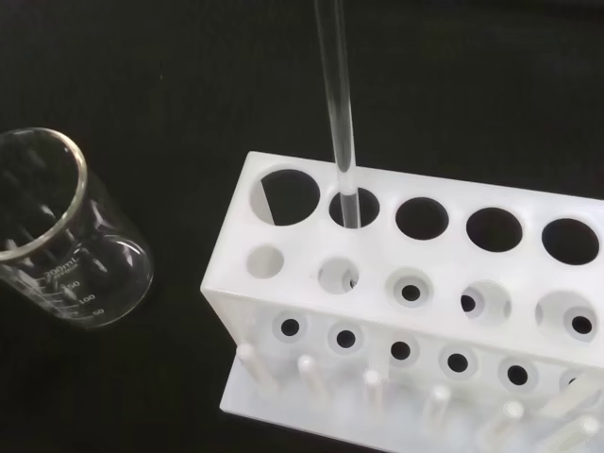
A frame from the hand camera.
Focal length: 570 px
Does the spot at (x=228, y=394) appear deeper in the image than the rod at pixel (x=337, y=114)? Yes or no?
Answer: Yes
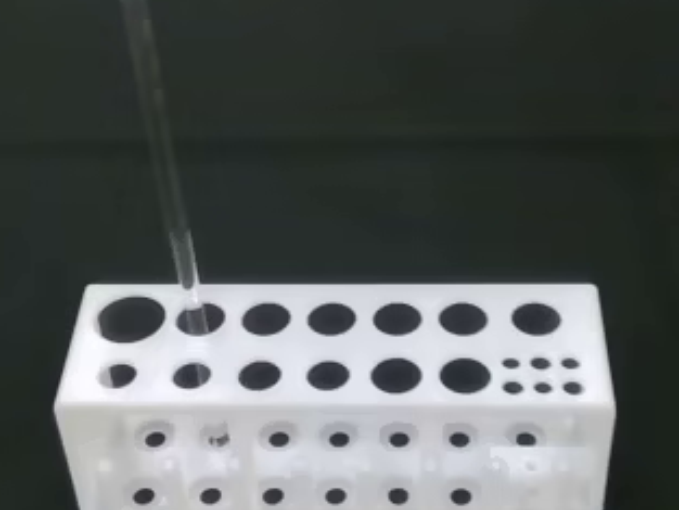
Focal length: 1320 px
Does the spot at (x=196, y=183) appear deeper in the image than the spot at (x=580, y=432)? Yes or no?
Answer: Yes
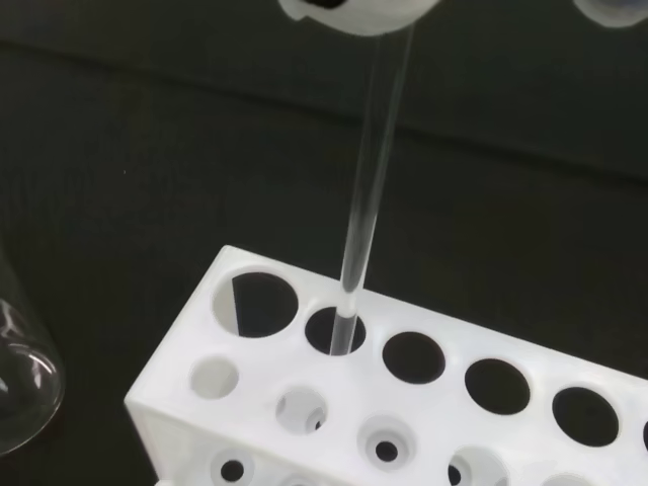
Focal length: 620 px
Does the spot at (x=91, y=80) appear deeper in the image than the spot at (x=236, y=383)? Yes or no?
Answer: Yes
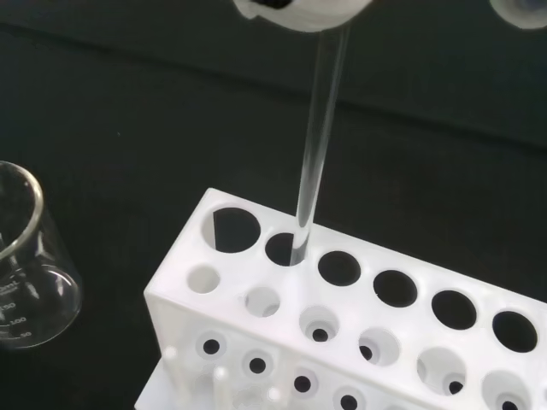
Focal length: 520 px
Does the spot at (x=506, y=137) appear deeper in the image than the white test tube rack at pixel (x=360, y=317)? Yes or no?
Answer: Yes
